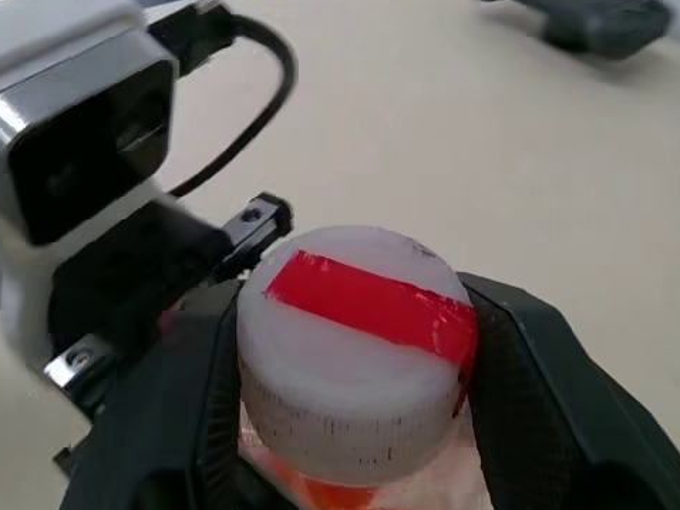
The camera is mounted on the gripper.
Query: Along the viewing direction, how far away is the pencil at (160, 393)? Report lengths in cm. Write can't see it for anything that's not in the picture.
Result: can't see it
